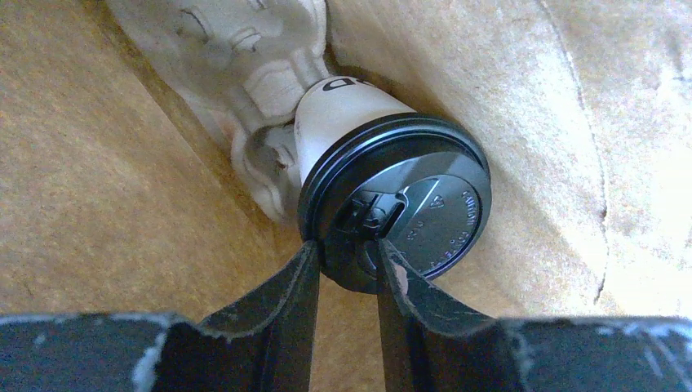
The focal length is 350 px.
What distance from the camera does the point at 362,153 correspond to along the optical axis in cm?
13.1

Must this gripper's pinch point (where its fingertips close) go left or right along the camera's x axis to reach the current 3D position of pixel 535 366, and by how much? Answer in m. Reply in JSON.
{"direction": "right", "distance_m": 0.018}

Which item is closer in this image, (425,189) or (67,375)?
(67,375)

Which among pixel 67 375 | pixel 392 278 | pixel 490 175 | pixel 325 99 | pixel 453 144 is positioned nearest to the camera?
pixel 67 375

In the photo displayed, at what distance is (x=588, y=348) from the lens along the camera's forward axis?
0.102ft

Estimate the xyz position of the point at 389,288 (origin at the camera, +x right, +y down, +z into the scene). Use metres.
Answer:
(0.010, 0.023, 0.089)

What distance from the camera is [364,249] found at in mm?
140

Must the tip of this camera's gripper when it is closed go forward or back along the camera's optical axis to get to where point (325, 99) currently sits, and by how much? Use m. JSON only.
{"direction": "forward", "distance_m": 0.026}

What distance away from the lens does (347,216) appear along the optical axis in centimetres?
13.0

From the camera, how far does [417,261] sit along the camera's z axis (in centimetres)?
14.9

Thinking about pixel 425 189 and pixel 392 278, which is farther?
pixel 425 189

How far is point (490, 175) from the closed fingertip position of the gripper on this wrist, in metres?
0.068

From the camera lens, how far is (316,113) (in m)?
0.170

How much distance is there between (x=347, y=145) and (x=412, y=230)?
0.043 m

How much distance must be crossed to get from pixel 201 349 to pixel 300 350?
0.169ft

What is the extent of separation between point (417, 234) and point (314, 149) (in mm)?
57

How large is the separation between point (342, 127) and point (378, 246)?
0.171 feet

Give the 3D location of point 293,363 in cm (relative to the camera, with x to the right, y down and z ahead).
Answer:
(-1.2, 3.5, 7.3)

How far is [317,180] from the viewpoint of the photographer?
13.3 centimetres

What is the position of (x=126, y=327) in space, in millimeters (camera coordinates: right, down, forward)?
(-21, 12, 33)

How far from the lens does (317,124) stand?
0.533 ft

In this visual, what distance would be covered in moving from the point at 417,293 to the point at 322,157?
6.9 cm

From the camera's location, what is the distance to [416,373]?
58 mm

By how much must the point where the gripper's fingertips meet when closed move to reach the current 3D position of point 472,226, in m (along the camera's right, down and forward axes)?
(0.053, -0.006, 0.001)

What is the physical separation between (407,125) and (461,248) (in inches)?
2.39

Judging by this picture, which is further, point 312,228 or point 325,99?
point 325,99

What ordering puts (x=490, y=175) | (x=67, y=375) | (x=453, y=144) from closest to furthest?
(x=67, y=375)
(x=453, y=144)
(x=490, y=175)
